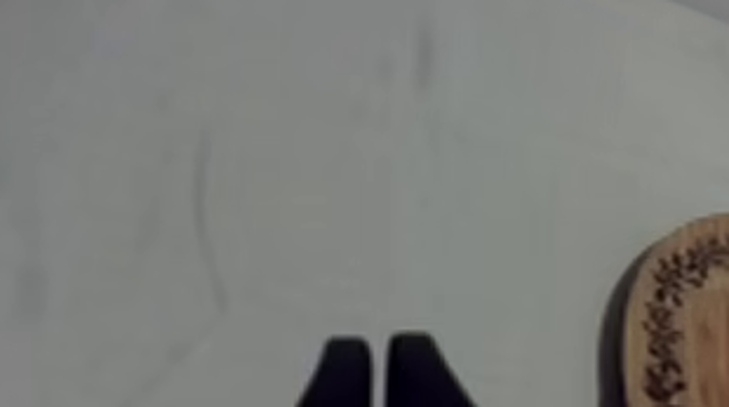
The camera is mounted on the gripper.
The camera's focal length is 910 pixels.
What distance is pixel (97, 250) from the camera at (inches)? Roughly 14.1 in
From the camera, how far is pixel (480, 290) (inches)? Roughly 15.7 in
How far away does pixel (48, 281) sit from the point where this was shot (inches)? Roughly 13.4 in
Report the depth value at pixel (678, 203). Answer in inches. Roughly 19.2 in
Find the distance between pixel (605, 52) and the camera. Answer in inches. Roughly 23.1 in
